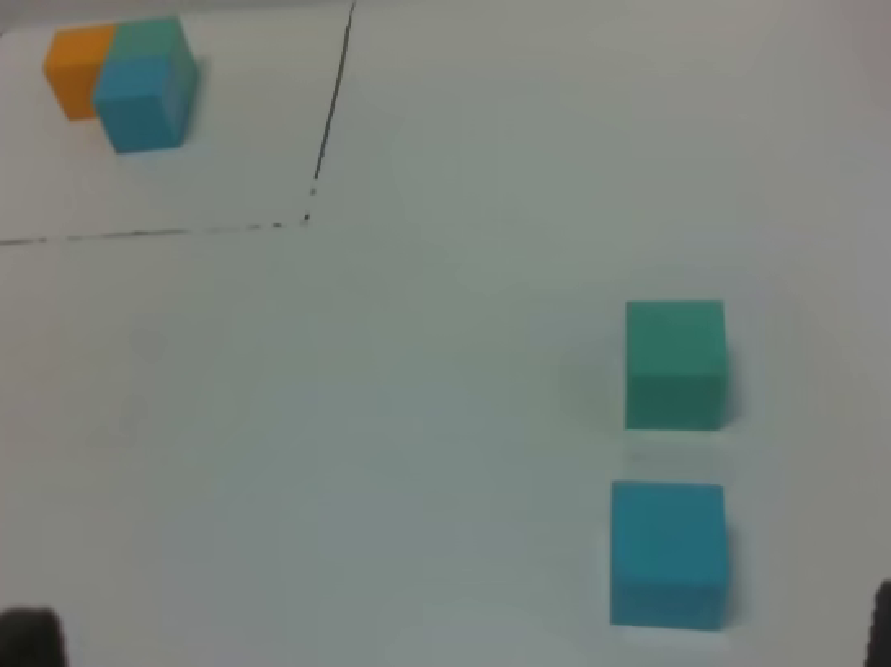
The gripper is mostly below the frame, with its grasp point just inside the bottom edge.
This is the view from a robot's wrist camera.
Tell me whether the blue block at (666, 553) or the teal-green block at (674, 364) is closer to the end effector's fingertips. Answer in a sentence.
Between the teal-green block at (674, 364) and the blue block at (666, 553), the end-of-arm tool is nearest to the blue block.
